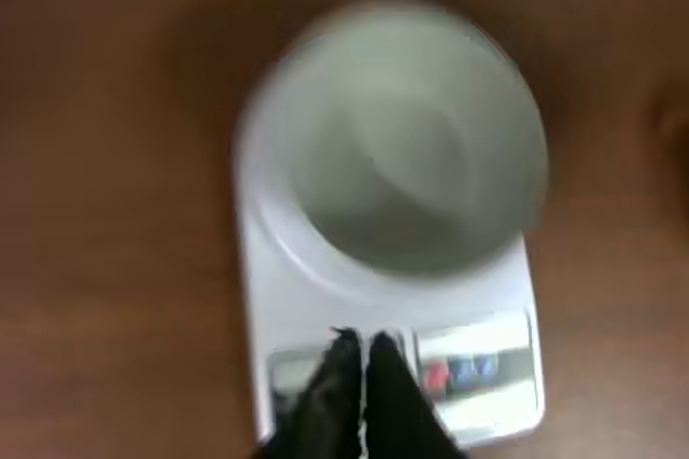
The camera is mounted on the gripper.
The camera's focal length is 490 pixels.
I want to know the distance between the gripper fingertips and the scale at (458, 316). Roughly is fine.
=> about 176 mm
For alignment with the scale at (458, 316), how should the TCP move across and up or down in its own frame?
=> 45 mm to the right / 104 mm down
